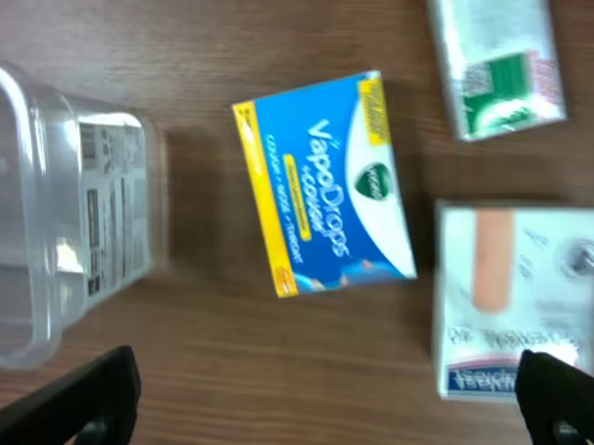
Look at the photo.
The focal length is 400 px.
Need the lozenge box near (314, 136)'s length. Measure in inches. 4.3
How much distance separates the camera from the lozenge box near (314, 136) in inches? 8.3
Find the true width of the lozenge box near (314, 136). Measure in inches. 3.0
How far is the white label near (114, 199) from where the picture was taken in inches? 8.4
